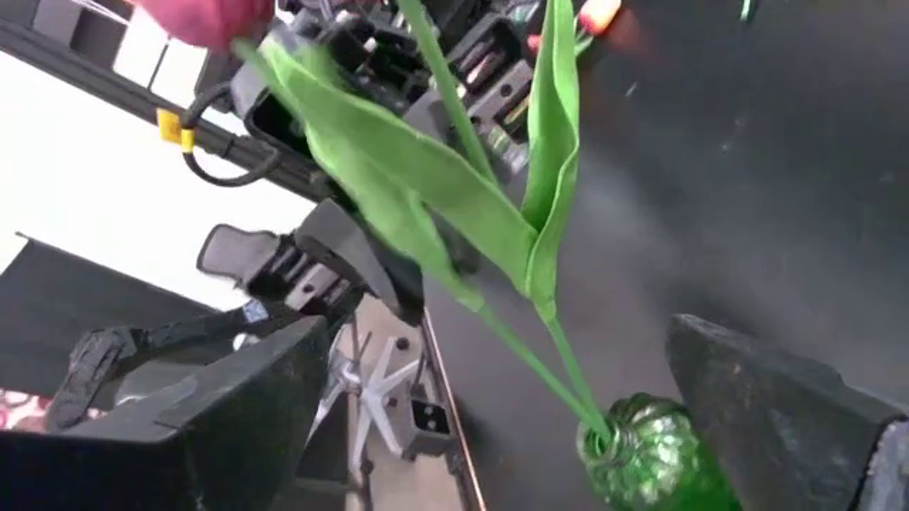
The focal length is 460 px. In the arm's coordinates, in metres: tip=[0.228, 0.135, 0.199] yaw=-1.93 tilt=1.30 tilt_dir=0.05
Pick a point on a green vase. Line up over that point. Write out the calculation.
Green vase: at (645, 457)
Going straight down, the gripper lands at: (886, 487)
Error right in the picture ≈ -0.074 m
Error up in the picture ≈ 0.019 m
Picture right, in the arm's axes = (cos(yaw), sin(yaw)) = (cos(-1.93), sin(-1.93)) = (-0.352, -0.936)
Picture up, in the arm's axes = (-sin(yaw), cos(yaw)) = (0.936, -0.352)
Move = error right · picture right + error up · picture up = -0.074 · (-0.352, -0.936) + 0.019 · (0.936, -0.352) = (0.044, 0.063) m
Target = tip + move = (0.228, 0.135) + (0.044, 0.063) = (0.272, 0.198) m
Length of the move = √(0.044² + 0.063²) = 0.077 m
Lined up already (within 0.02 m)? 0.077 ≥ 0.02, so no
